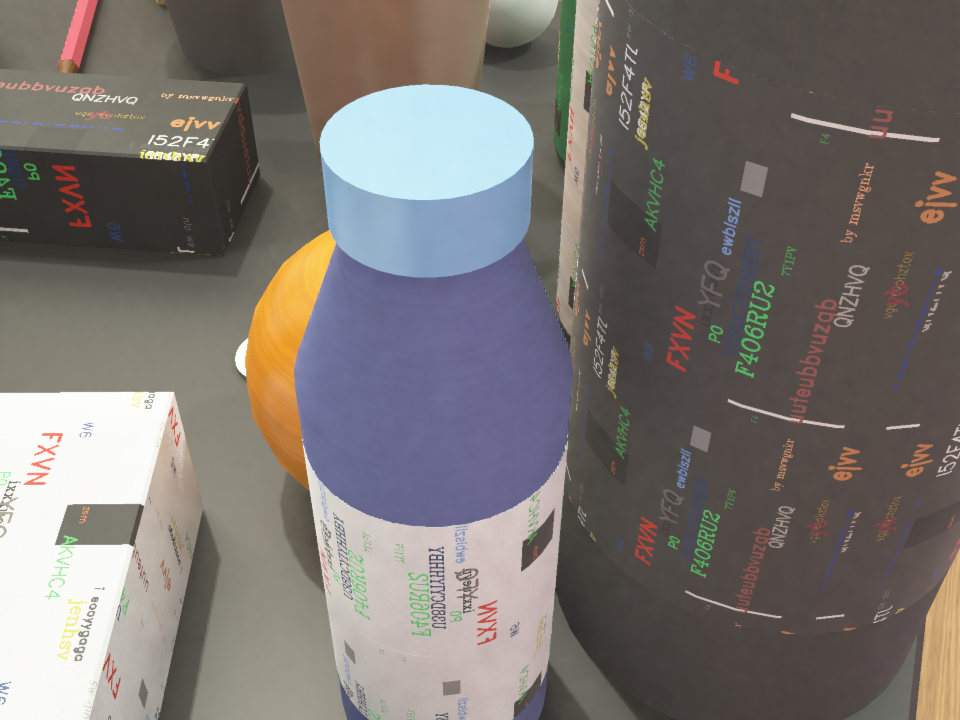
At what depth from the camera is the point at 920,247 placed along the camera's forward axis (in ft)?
0.50

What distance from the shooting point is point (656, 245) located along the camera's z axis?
0.17 meters

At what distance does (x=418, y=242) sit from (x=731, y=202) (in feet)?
0.15

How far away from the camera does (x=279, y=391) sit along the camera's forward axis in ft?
0.83

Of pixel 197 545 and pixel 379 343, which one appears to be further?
pixel 197 545

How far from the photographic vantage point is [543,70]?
460 mm

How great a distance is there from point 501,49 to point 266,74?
0.10 m

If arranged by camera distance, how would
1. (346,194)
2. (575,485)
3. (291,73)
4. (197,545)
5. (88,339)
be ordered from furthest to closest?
(291,73) → (88,339) → (197,545) → (575,485) → (346,194)

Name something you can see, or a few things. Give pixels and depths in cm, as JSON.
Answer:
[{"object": "bottle", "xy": [434, 411], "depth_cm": 16.6}]

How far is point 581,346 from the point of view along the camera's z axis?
0.701 ft

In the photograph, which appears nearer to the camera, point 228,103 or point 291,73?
point 228,103

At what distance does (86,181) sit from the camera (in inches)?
13.89

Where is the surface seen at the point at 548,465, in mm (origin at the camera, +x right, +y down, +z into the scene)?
(11, 17, 184)

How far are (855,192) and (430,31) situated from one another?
204mm

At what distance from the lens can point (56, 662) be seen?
0.21 m

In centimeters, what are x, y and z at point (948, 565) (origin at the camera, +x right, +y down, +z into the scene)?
(9.5, 4.2, 22.6)

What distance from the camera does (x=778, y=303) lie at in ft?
0.54

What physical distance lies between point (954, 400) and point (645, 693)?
0.11m
